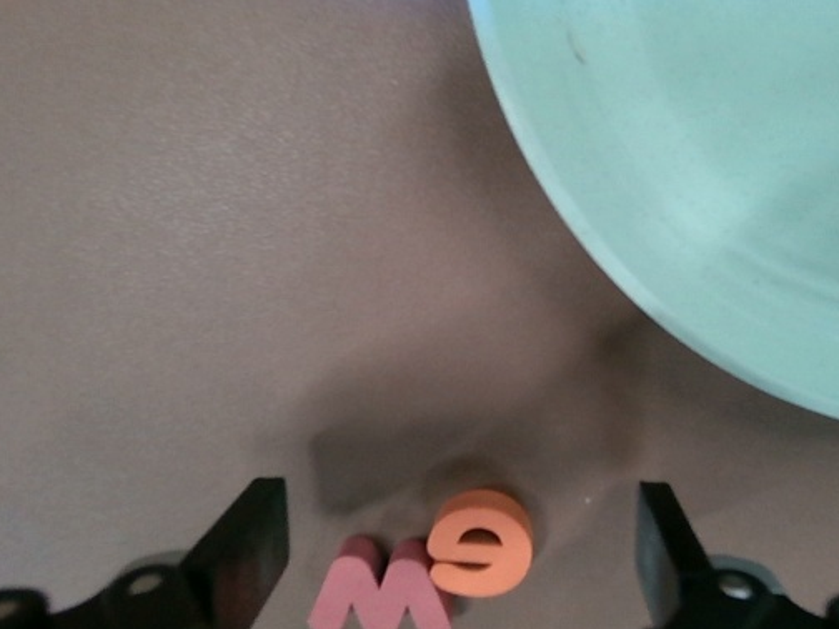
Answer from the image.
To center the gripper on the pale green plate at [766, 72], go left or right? Right for the pale green plate at [766, 72].
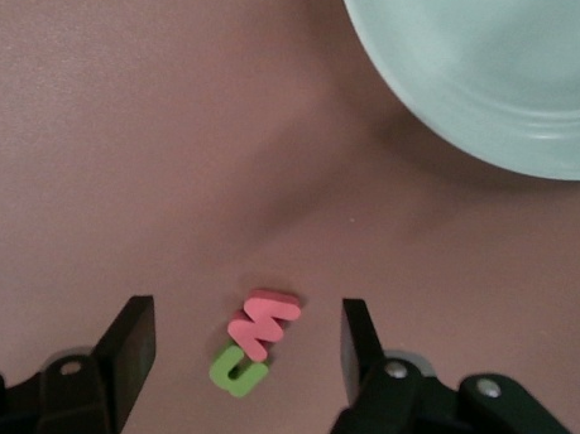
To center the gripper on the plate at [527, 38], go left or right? Right for the plate at [527, 38].
